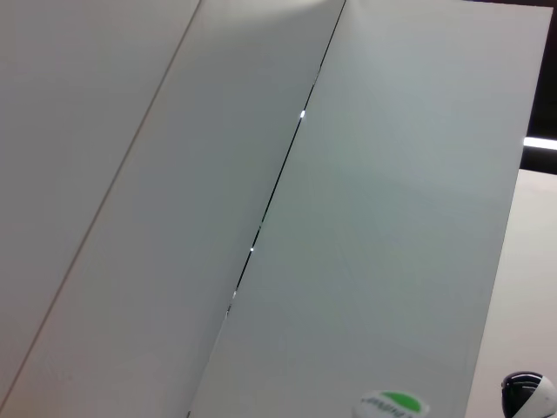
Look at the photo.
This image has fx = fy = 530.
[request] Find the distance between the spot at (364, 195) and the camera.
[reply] 92.5 cm
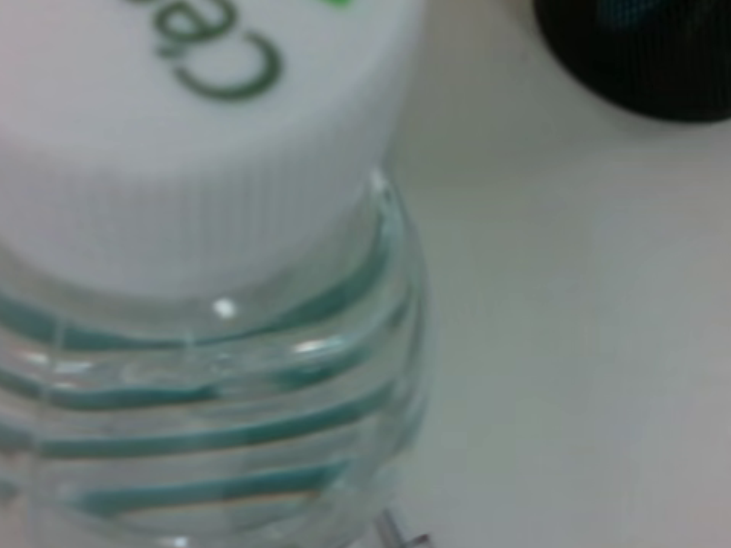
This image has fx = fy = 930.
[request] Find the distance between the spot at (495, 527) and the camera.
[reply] 22.2 cm
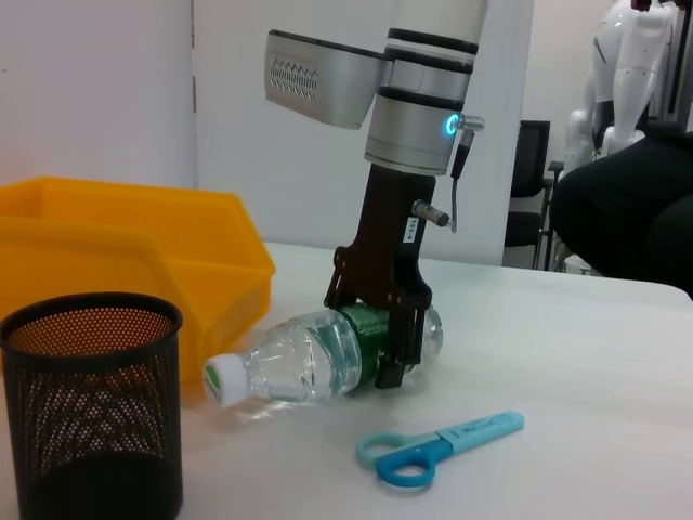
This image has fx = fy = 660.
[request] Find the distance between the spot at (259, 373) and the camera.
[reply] 42.5 cm
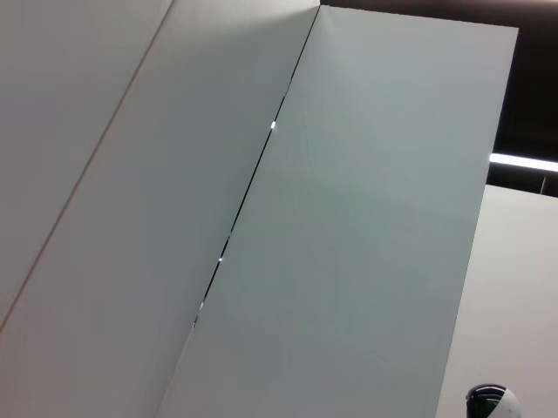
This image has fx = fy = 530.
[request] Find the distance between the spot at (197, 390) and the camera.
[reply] 83.5 cm
